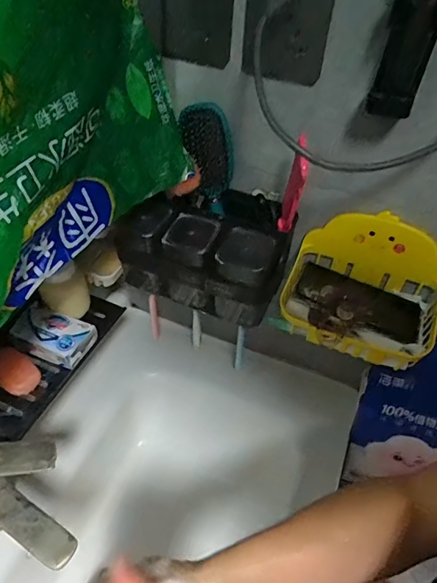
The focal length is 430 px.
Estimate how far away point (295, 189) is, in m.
0.464
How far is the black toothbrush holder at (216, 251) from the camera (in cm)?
58.3
